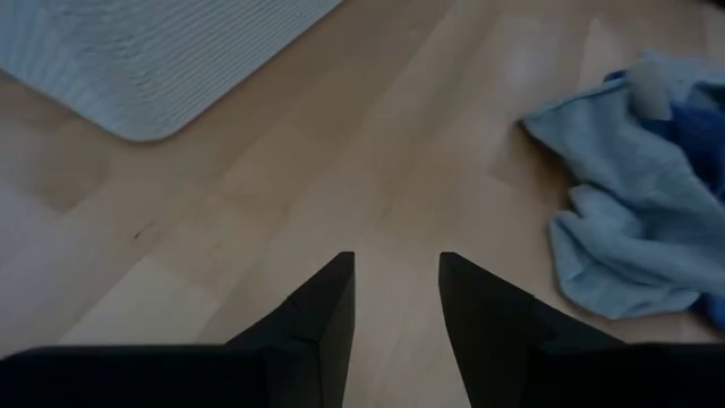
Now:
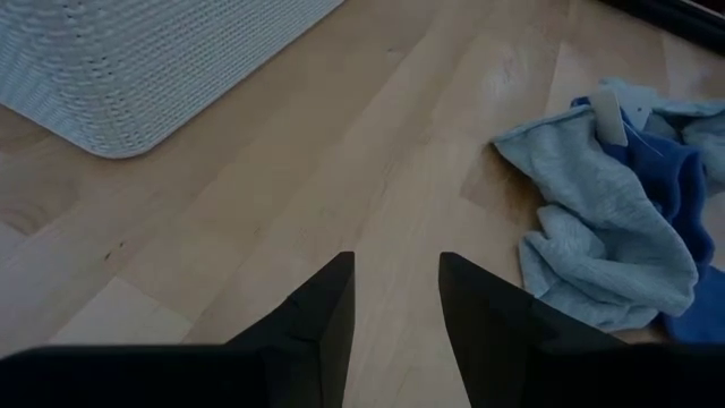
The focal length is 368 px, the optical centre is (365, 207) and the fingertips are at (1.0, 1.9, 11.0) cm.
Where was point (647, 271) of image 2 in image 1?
[692, 251]
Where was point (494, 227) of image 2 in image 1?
[523, 206]
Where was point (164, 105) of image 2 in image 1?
[190, 87]
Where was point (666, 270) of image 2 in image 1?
[713, 249]
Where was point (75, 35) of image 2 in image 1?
[102, 12]
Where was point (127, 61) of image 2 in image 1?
[153, 40]
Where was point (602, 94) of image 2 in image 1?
[639, 68]
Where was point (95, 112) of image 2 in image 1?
[122, 94]
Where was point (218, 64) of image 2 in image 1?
[243, 44]
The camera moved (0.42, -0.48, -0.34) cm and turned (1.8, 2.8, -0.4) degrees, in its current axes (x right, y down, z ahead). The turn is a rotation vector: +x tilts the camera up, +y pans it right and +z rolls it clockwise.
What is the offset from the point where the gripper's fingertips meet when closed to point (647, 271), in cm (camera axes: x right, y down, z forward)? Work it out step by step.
In image 1: (692, 251)
Lens distortion: small
Without the rotation = (692, 251) rotated by (-1.8, -2.8, 0.4) degrees = (662, 263)
Parallax in x = 662 - 647 = 15 px
Pixels from centre = 662 - 365 = 297 px
Depth = (focal length × move right - pixels from centre × move ahead) / parallax = (368 × 0.42 - 297 × (-0.34)) / 15 = (154.56 - (-100.98)) / 15 = 255.54 / 15 = 17.0 cm
Right of the camera ≈ 13.2 cm
Down from the camera ≈ 3.0 cm
Offset = (right, down, depth) - fingertips = (13.2, 3.0, 17.0) - (1.0, 1.9, 11.0) = (12.2, 1.1, 6.0) cm
If I closed now, would that point be between the fingertips? no
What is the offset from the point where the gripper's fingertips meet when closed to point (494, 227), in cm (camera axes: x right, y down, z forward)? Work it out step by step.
In image 1: (523, 206)
Lens distortion: small
Without the rotation = (523, 206) rotated by (-1.8, -2.8, 0.4) degrees = (502, 218)
Parallax in y = 218 - 227 = -9 px, too small to triangulate
Depth ≈ 23.1 cm
Right of the camera = (x - centre x) × depth / focal length = (494 - 365) × 23.1 / 368 = 8.1 cm
Down from the camera = (y - centre y) × depth / focal length = (227 - 207) × 23.1 / 368 = 1.3 cm
Offset = (right, down, depth) - fingertips = (8.1, 1.3, 23.1) - (1.0, 1.9, 11.0) = (7.1, -0.6, 12.1) cm
If I closed now, would that point be between the fingertips? no
